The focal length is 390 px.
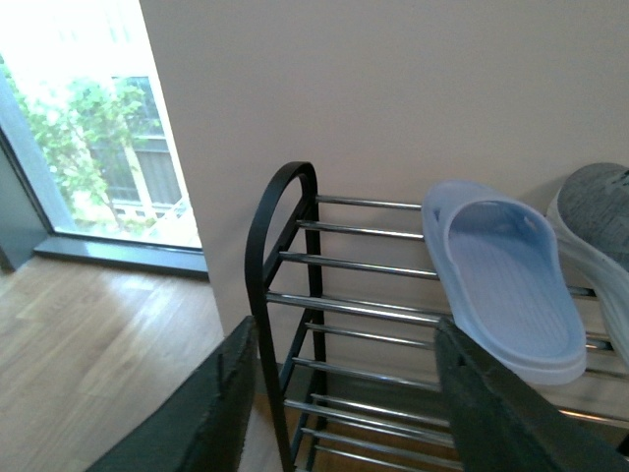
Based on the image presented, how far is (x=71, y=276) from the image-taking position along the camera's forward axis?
1.20 meters

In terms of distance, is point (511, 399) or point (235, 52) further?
point (235, 52)

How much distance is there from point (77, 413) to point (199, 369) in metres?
0.95

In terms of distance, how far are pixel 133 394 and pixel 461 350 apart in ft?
3.05

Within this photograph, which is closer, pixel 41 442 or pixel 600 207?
pixel 600 207

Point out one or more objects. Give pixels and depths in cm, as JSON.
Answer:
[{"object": "grey knit sneaker", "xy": [599, 211], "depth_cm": 30.8}]

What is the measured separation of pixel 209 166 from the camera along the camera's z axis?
1.711 ft

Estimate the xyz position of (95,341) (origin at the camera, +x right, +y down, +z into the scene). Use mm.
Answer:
(-553, 256, 982)

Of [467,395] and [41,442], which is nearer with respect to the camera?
[467,395]

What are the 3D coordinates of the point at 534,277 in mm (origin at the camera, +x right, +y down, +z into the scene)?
(173, 29, 307)

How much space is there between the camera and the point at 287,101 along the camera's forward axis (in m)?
0.45

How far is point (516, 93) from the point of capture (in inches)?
15.44

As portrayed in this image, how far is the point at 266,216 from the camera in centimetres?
32.4

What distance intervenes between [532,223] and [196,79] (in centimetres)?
39.0

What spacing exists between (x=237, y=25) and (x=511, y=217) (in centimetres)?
34.0

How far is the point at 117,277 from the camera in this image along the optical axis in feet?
3.86

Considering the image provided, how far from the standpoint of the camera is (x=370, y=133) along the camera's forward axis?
448 mm

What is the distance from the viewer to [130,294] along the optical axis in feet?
3.67
